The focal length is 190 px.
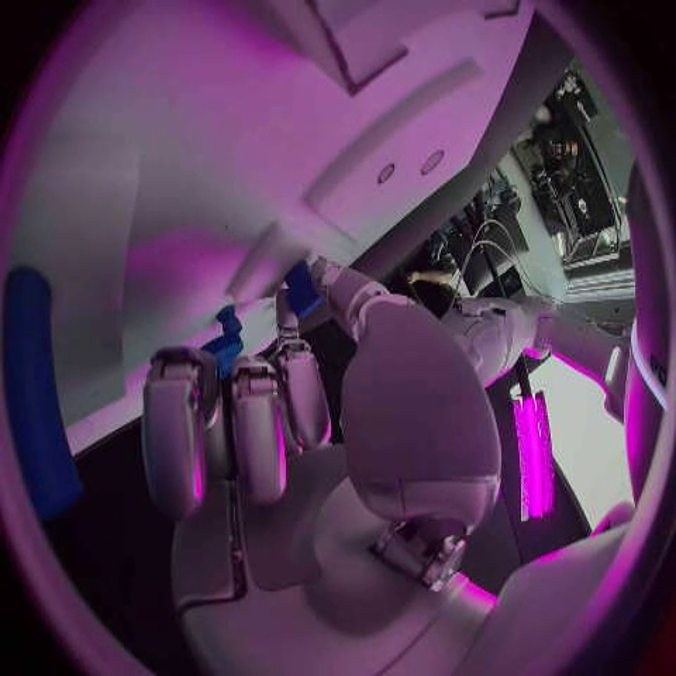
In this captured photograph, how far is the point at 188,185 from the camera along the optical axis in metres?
0.041

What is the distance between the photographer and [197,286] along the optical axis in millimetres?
83

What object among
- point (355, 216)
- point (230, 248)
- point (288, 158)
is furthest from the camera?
point (355, 216)

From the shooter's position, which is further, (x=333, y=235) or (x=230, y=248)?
(x=333, y=235)

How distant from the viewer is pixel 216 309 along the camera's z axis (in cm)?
11.4

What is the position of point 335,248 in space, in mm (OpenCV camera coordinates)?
(3, -60, 153)

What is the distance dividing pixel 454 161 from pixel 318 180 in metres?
0.146

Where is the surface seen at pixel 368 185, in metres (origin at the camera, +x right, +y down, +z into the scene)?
(0.020, -0.070, 0.096)

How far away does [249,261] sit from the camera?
0.096 m

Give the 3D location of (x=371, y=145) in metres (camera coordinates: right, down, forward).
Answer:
(0.018, -0.072, 0.071)

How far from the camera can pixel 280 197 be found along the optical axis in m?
0.075

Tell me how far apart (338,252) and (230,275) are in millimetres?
99

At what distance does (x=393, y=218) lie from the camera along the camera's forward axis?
177mm

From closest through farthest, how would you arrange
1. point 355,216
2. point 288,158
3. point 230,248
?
point 288,158, point 230,248, point 355,216

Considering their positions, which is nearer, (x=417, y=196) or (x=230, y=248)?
(x=230, y=248)

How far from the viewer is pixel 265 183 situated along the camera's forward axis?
6.3 cm

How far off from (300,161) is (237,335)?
0.336ft

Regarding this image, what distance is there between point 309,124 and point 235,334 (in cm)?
11.4

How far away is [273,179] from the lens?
6.4 centimetres

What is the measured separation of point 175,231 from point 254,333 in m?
0.169

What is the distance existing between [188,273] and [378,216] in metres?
0.143

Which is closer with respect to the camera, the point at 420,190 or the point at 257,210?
the point at 257,210

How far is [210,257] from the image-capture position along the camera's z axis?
7.4 centimetres
